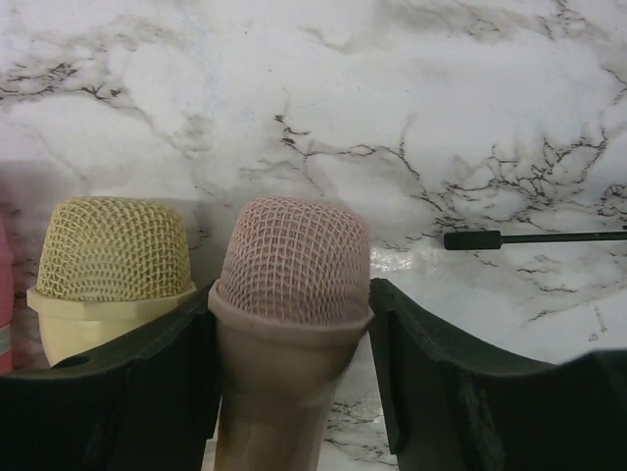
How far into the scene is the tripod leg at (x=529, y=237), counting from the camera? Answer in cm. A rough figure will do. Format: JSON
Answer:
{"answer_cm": 17}
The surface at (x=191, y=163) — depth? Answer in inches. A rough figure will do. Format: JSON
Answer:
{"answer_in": 6}
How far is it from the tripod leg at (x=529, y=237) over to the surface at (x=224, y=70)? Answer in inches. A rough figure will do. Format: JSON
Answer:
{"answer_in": 6}
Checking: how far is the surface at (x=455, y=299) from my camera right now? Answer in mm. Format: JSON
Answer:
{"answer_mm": 167}
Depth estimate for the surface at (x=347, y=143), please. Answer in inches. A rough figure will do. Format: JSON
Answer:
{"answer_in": 6}
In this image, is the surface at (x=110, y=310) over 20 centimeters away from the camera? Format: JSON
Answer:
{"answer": false}
